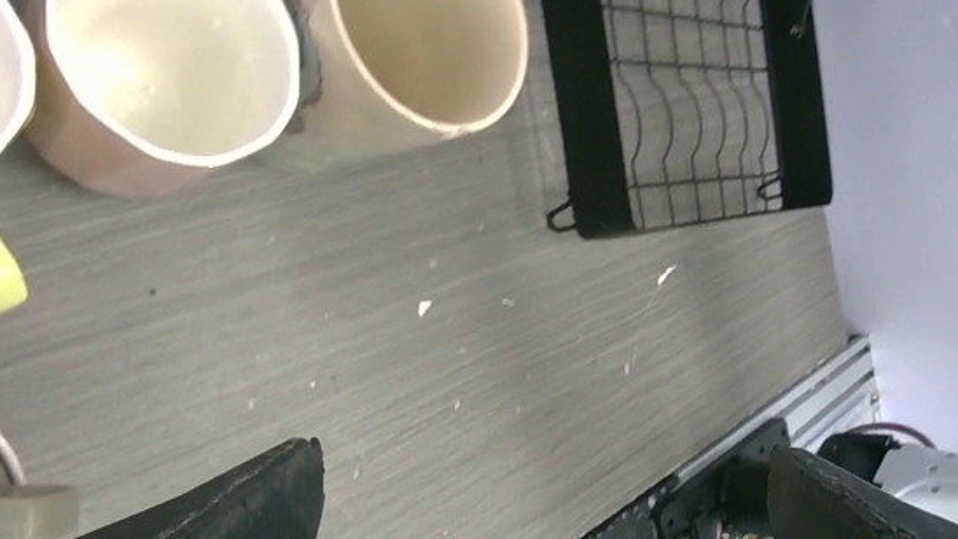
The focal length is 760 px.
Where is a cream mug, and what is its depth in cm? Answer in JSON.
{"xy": [156, 16], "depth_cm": 28.3}
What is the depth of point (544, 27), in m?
0.52
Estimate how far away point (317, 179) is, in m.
0.40
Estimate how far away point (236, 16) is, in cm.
27.7
